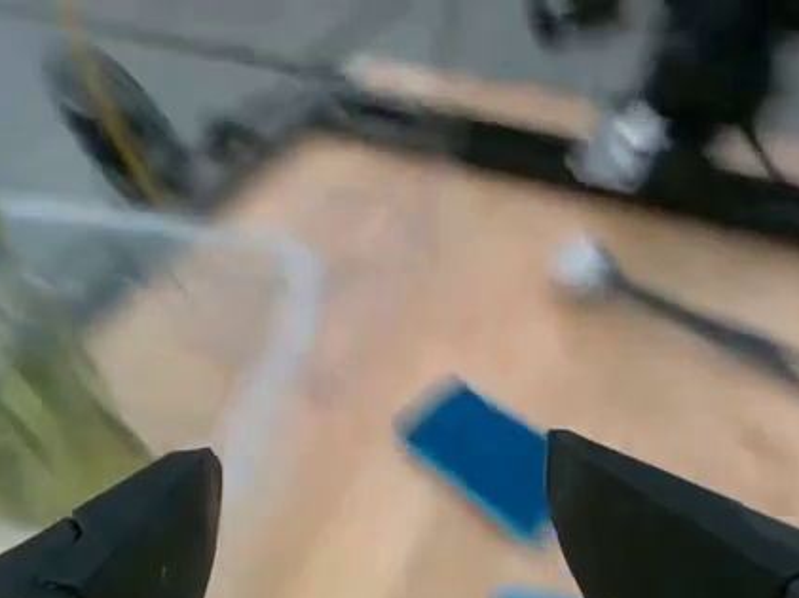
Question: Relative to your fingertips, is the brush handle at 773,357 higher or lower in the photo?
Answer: Higher.

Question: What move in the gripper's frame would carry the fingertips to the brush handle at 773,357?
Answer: Right by 298 mm, down by 93 mm and forward by 292 mm.

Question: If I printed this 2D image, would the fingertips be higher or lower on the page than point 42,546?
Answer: Higher.

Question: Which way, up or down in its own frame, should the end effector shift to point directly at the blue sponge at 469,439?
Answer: Down.

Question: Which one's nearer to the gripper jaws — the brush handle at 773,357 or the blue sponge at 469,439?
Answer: The blue sponge.

